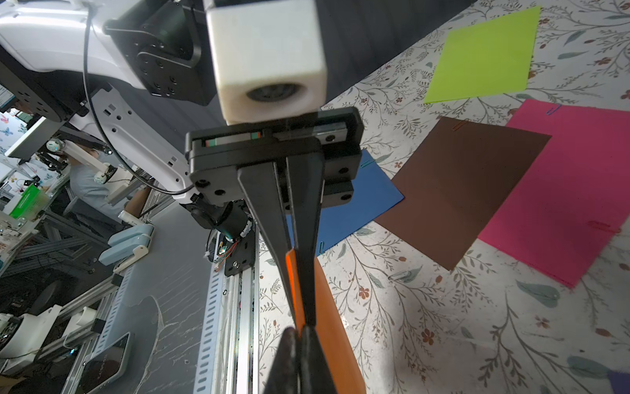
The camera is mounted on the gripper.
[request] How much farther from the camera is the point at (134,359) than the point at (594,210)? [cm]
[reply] ~24.0 centimeters
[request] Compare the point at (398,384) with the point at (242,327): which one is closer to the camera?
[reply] The point at (398,384)
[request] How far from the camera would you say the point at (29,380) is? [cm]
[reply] ~73.7 centimeters
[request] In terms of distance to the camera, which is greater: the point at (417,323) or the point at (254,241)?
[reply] The point at (254,241)
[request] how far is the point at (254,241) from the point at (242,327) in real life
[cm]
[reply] ~15.2 centimeters
